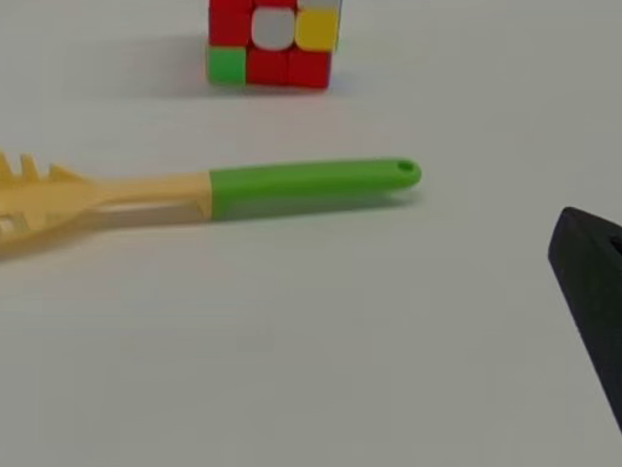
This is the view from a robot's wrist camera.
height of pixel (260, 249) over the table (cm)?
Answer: 0.0 centimetres
